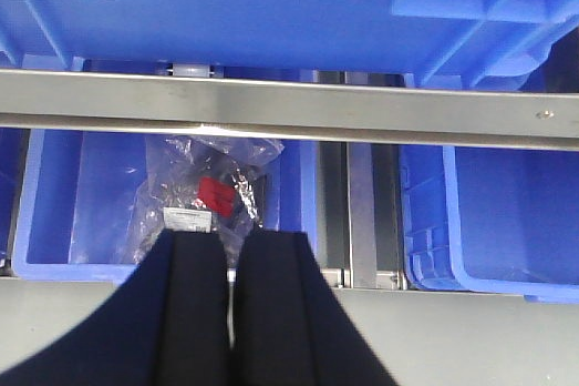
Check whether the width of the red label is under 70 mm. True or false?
True
